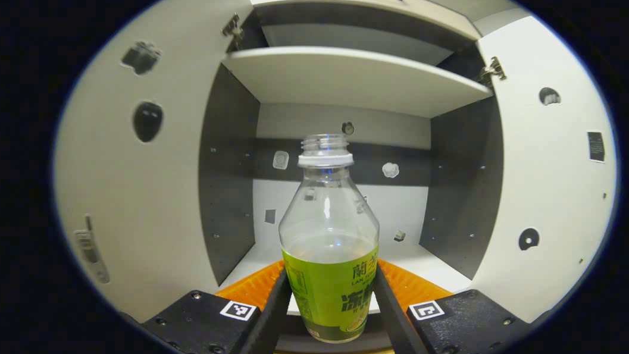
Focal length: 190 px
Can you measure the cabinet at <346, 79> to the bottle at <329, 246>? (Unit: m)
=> About 0.329 metres
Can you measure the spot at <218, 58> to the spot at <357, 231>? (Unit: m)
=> About 0.289 metres
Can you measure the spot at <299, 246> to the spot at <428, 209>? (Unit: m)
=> About 0.503 metres
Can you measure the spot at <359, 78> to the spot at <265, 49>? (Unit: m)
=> About 0.176 metres
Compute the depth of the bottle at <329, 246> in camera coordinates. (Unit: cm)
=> About 9.6 centimetres
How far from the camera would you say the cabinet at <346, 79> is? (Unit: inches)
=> About 12.1 inches
